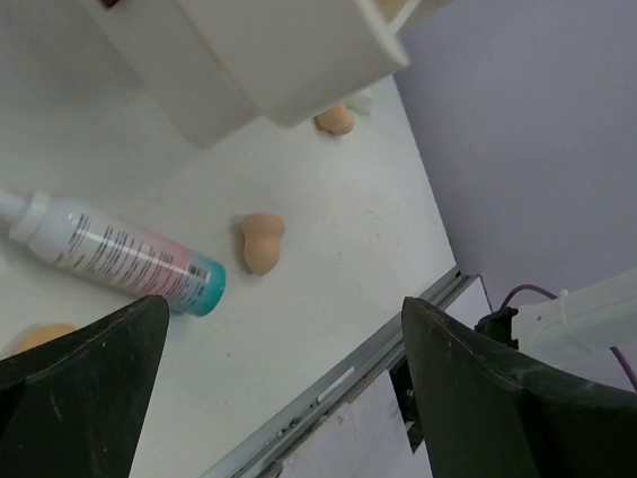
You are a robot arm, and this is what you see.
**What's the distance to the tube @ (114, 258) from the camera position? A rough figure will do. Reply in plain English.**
The tube @ (114, 258) has a depth from the camera of 27 centimetres.

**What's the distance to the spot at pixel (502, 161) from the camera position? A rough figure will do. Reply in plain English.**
The spot at pixel (502, 161) has a depth from the camera of 78 centimetres.

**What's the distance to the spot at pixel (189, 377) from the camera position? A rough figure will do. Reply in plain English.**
The spot at pixel (189, 377) has a depth from the camera of 33 centimetres.

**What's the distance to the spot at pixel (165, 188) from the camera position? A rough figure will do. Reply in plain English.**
The spot at pixel (165, 188) has a depth from the camera of 36 centimetres.

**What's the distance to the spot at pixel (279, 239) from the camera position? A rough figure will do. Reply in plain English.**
The spot at pixel (279, 239) has a depth from the camera of 40 centimetres.

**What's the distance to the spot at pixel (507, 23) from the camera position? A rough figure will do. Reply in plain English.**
The spot at pixel (507, 23) has a depth from the camera of 73 centimetres.

